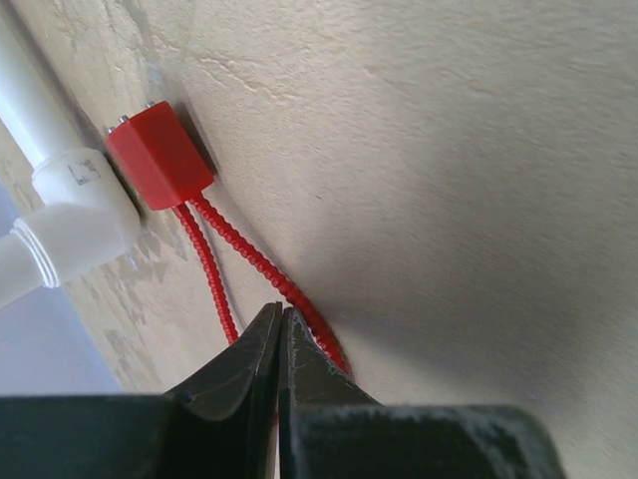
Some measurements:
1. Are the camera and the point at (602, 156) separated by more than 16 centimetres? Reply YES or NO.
NO.
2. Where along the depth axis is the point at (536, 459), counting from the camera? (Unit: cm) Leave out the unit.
3.1
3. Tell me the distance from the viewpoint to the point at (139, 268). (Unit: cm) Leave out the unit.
24.9
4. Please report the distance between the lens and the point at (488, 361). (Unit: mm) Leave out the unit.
109
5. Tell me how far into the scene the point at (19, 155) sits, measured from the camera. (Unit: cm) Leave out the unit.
30.9
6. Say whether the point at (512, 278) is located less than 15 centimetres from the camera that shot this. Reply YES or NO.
YES.
